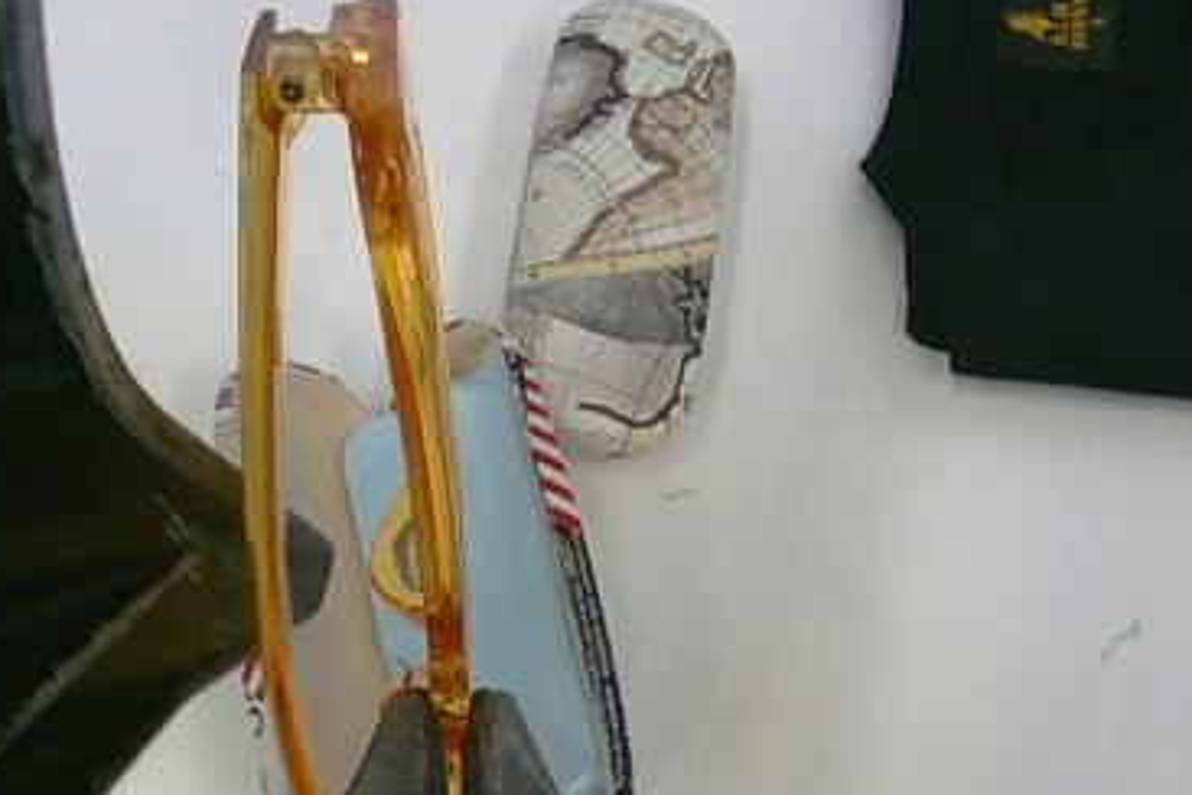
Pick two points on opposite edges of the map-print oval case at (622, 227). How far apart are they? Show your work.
Real span ≈ 5.9 cm
Endpoints: (522, 215), (716, 240)
Span in pixels = √((716 − 522)² + (240 − 215)²) = 196 px
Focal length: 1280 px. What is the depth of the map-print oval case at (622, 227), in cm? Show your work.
Distance from the camera = focal length × real span ÷ span in pixels = 1280 × 5.9 ÷ 196 = 38.5 cm
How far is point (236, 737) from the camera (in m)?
0.36
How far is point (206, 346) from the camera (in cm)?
40.6
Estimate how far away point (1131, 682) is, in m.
0.37
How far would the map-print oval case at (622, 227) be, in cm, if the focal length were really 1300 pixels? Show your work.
Distance from the camera = focal length × real span ÷ span in pixels = 1300 × 5.9 ÷ 196 = 39.1 cm
